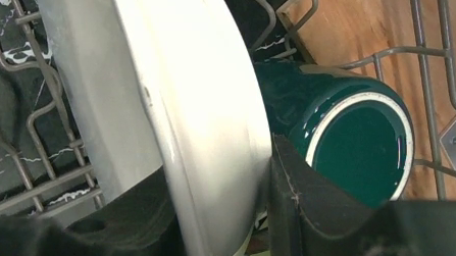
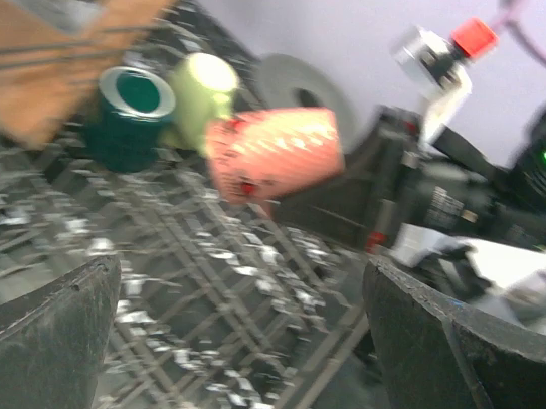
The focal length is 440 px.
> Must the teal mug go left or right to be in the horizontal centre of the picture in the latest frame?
right
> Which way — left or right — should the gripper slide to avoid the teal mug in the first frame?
left
